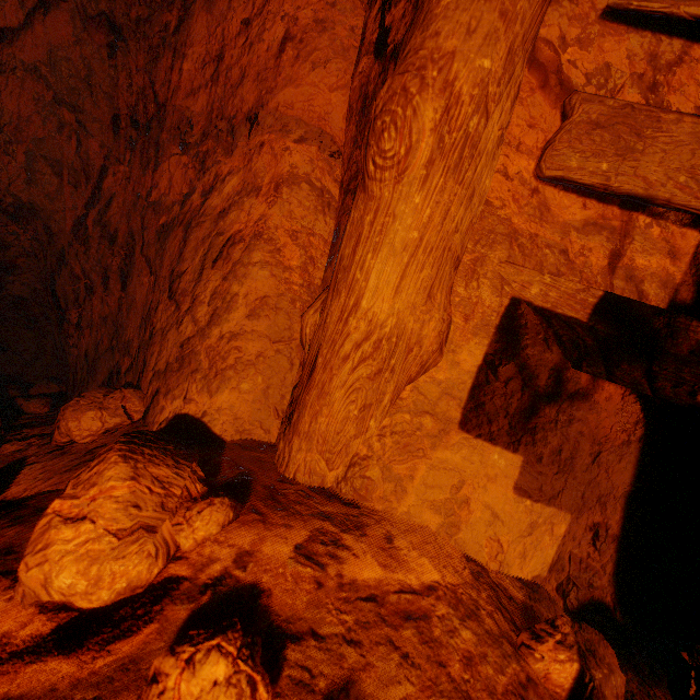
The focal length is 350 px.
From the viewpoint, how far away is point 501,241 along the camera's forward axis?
3.75 ft

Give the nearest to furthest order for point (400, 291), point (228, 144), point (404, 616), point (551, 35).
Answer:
1. point (404, 616)
2. point (400, 291)
3. point (551, 35)
4. point (228, 144)

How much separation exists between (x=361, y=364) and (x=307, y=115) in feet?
3.82

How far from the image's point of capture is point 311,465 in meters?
1.02

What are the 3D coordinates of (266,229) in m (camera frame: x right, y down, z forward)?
(-0.34, -0.49, 1.42)

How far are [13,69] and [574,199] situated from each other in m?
3.53

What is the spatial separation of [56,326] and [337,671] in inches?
121

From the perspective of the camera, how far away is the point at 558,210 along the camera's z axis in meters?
1.17

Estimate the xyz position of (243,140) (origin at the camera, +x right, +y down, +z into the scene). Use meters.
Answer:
(-0.49, -0.96, 1.61)

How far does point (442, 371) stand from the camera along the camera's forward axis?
1.06 meters

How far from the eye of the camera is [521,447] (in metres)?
1.06

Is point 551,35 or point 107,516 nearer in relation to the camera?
point 107,516

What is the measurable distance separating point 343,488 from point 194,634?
1.72ft

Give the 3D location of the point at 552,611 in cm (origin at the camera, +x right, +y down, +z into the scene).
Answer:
(62, 80, 106)

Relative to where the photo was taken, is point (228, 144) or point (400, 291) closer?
point (400, 291)

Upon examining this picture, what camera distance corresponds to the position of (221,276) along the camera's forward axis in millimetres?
1457

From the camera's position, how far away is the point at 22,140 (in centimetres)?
246

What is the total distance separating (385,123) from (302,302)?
726 mm

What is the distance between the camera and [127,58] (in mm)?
1971

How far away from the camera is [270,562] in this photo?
2.39 ft

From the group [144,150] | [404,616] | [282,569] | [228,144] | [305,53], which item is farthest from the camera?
[144,150]

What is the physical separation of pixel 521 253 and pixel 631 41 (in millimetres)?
733

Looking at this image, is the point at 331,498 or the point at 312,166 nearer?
the point at 331,498
